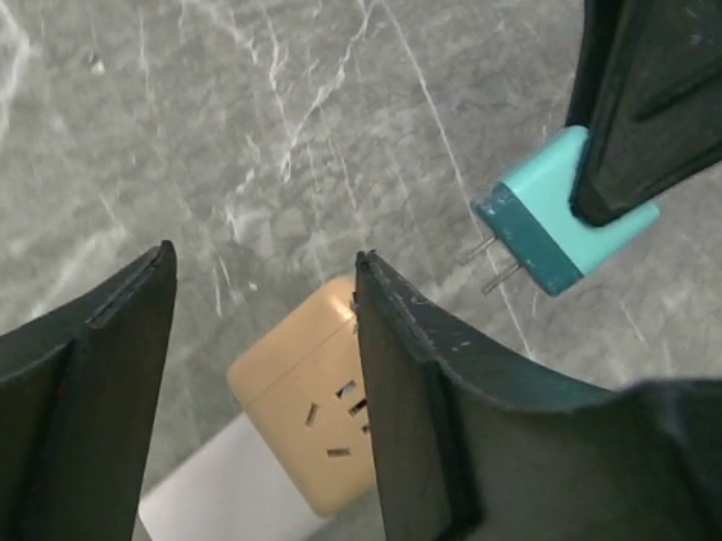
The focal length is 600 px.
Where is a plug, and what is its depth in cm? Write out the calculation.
Location: (526, 210)
Opposite edges: (509, 172), (589, 273)
Span in the image = sqrt((589 - 509)^2 + (273 - 172)^2) = 129 px
True span ≈ 4.1 cm
Distance from the camera = focal length * true span / span in the image = 600 * 4.1 / 129 = 19.1 cm
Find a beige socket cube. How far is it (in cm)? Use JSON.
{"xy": [299, 387], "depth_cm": 19.1}
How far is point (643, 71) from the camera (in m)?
0.183
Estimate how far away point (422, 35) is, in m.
0.437
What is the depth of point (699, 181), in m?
0.424
